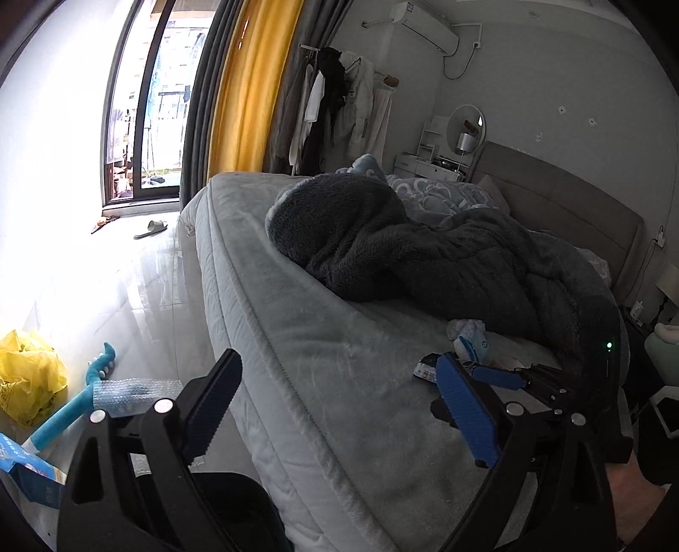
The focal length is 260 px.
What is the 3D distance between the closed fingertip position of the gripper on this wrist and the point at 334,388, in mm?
141

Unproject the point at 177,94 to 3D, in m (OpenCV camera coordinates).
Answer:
(-1.253, -1.463, 1.354)

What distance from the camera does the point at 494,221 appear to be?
535 millimetres

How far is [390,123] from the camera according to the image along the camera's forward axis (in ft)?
7.000

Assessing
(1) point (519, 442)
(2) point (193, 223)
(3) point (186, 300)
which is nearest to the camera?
(1) point (519, 442)

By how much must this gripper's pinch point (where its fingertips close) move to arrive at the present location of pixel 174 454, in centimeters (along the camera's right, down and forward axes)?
(-4.3, 1.1, -8.3)

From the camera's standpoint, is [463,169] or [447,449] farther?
[463,169]

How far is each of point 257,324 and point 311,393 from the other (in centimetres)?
12.4

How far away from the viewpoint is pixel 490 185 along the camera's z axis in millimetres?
1556

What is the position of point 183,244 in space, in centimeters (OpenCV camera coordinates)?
(-88.3, -21.0, 129.7)

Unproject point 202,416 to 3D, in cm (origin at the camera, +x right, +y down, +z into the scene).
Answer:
(-4.5, 4.5, 7.0)

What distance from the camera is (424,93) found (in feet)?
6.831

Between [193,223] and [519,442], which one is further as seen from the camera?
[193,223]

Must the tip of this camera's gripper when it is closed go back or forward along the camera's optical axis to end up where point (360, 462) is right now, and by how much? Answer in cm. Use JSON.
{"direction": "forward", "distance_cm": 5.4}

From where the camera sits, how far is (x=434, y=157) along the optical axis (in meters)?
2.294

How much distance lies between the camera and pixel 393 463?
18.3 cm

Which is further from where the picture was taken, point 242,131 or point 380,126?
point 380,126

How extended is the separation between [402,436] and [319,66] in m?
1.951

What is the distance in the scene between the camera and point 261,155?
5.605ft

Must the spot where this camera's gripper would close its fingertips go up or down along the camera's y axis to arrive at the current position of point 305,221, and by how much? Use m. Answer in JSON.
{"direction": "up", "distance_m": 0.127}

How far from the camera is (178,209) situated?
1704mm

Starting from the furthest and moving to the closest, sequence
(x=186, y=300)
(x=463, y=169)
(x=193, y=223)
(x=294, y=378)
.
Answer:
(x=463, y=169), (x=193, y=223), (x=186, y=300), (x=294, y=378)

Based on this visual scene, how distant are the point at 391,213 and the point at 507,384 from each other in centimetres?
32.7

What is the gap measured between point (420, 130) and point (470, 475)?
288.8 centimetres

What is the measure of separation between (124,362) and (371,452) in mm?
834

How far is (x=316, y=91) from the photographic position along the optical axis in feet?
4.577

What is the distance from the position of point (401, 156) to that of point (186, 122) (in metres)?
1.975
